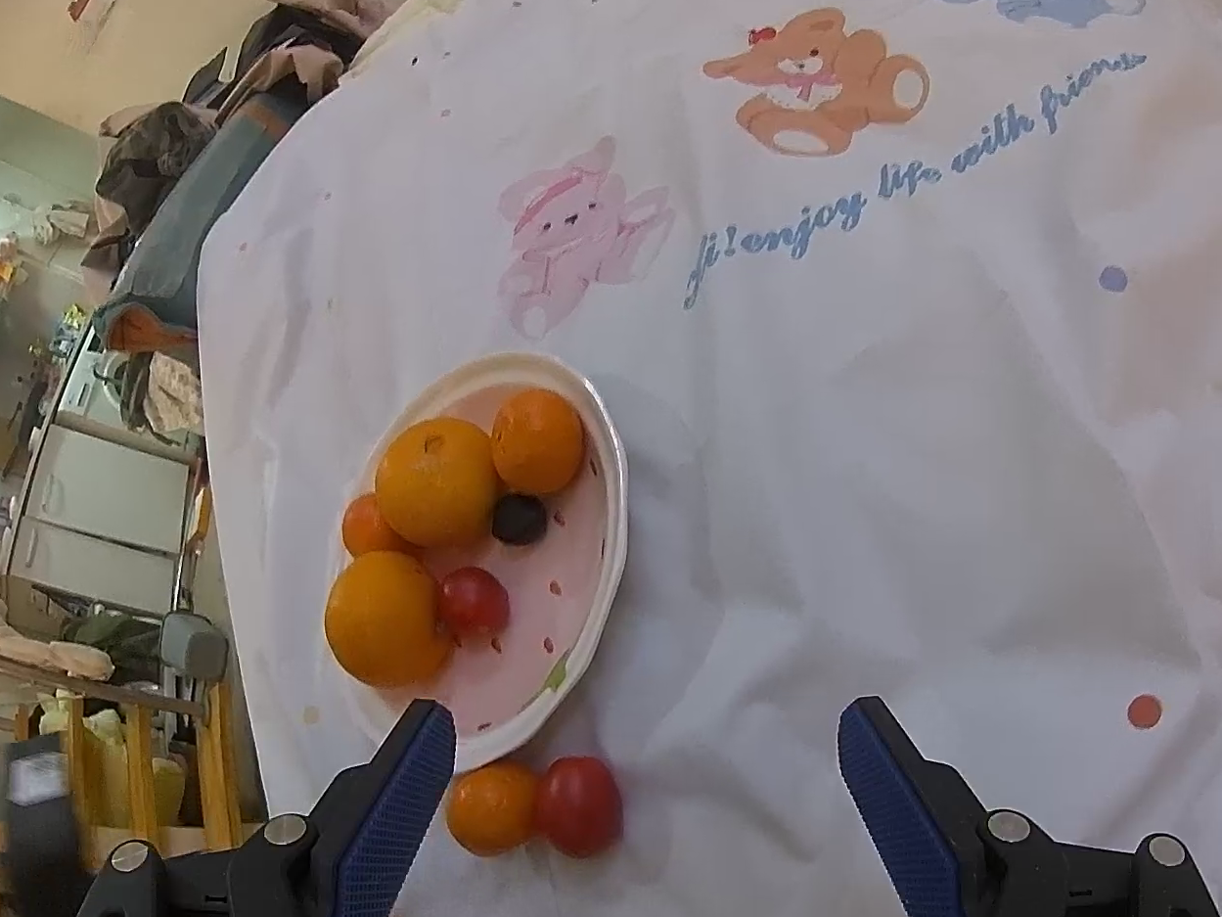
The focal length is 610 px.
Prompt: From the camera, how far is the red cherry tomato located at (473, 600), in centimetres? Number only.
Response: 25.0

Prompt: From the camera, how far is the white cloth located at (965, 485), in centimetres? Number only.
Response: 16.5

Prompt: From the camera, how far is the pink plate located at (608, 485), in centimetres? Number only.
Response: 22.9

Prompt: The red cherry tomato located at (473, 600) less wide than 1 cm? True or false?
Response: false

